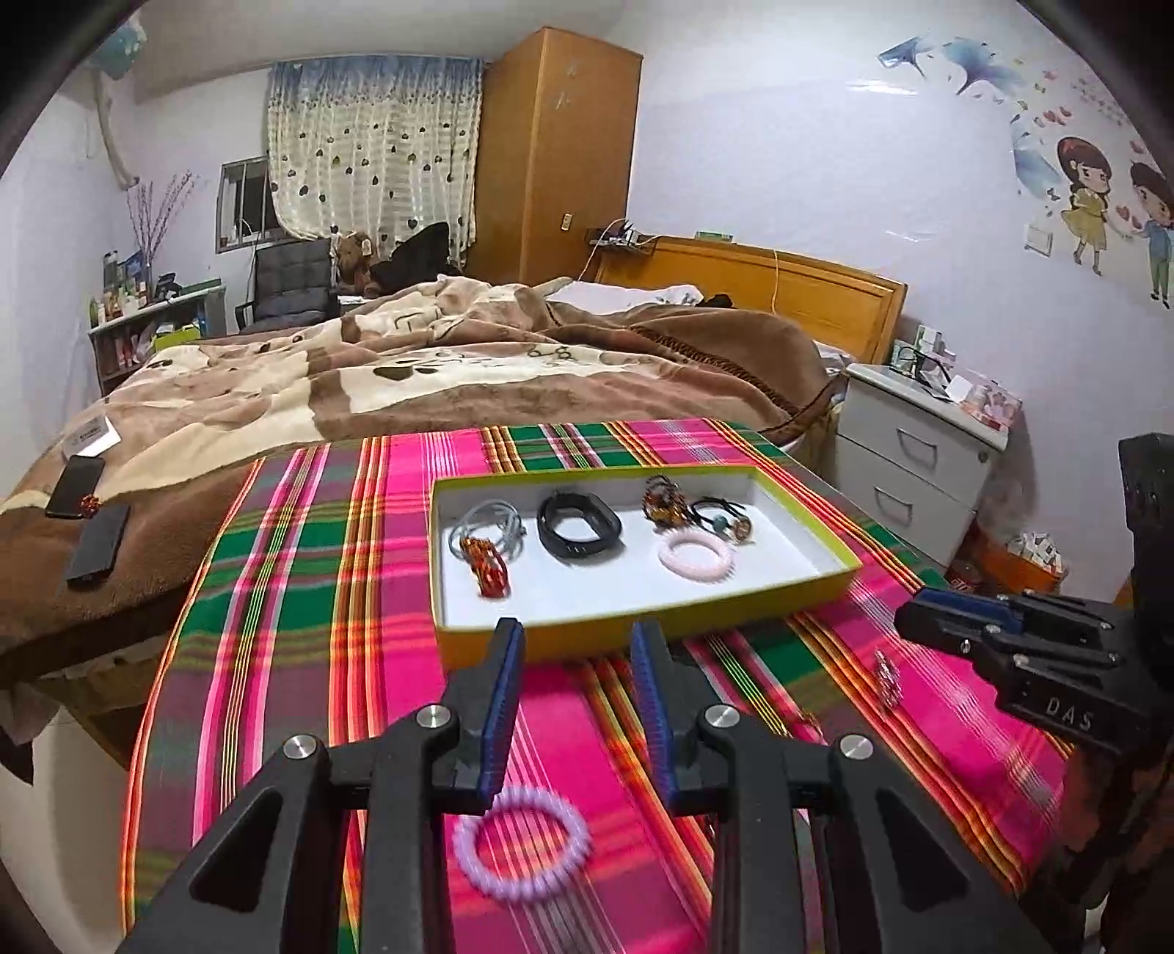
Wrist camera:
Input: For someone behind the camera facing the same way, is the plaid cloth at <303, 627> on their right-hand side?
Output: no
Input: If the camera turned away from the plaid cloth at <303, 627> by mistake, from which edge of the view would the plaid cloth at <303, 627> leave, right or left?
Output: left
